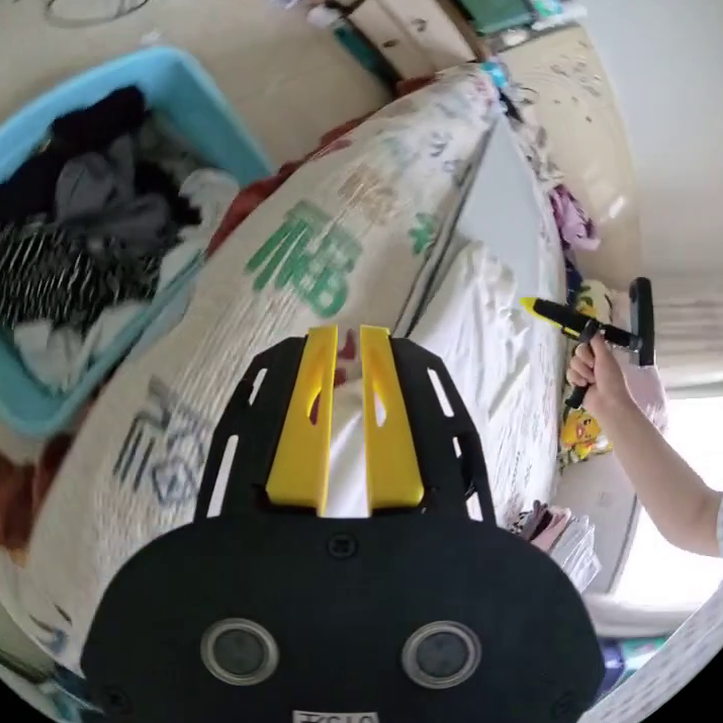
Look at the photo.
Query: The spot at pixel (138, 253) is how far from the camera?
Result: ~352mm.
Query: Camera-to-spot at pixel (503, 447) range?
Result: ~551mm.
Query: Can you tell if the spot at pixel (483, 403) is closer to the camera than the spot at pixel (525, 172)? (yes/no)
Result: Yes.
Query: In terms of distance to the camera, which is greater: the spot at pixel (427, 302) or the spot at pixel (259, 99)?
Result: The spot at pixel (259, 99).
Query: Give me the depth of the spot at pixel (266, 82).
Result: ~621mm.
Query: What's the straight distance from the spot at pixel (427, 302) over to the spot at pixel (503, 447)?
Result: ~395mm.
